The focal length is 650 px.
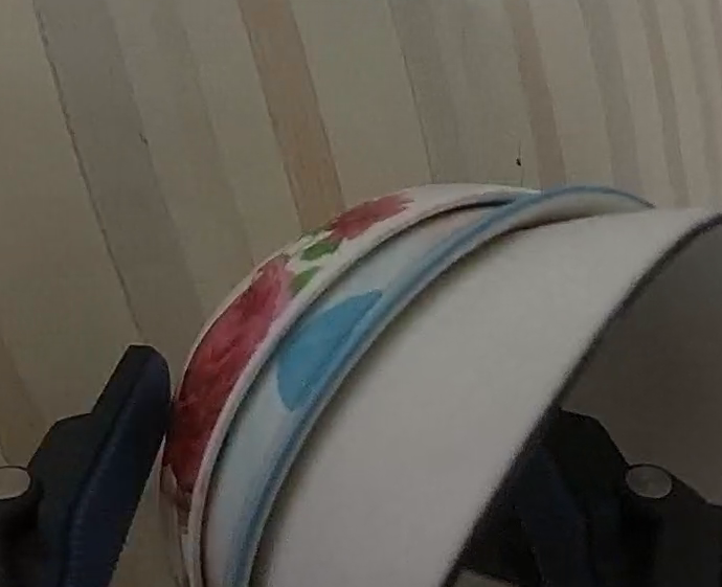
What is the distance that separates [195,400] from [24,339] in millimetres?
50

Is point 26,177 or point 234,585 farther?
point 26,177

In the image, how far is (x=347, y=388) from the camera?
0.077 m

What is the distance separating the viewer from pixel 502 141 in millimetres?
185

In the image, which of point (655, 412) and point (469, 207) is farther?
point (655, 412)

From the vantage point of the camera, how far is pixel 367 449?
2.75 inches

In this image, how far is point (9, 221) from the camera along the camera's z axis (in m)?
0.116

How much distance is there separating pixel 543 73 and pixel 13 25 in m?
0.154

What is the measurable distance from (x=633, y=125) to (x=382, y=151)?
118mm

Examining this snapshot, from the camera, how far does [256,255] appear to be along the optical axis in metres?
0.149

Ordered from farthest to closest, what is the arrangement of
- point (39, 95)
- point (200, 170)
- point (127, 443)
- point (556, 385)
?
point (200, 170)
point (39, 95)
point (127, 443)
point (556, 385)

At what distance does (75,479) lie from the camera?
79 mm

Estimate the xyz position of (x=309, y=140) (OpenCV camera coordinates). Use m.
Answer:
(-0.012, -0.036, 0.150)

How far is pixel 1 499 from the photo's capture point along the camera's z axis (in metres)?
0.072

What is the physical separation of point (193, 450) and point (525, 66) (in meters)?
0.151

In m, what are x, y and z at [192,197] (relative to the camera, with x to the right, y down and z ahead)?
(-0.037, -0.021, 0.137)

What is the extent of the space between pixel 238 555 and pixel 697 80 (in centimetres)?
26.7

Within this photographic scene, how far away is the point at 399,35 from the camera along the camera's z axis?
0.517 feet

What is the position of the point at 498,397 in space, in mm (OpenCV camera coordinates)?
(14, 11, 64)

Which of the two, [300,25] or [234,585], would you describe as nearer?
[234,585]

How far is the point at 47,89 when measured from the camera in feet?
0.375

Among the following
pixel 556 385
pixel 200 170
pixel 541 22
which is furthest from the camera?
pixel 541 22
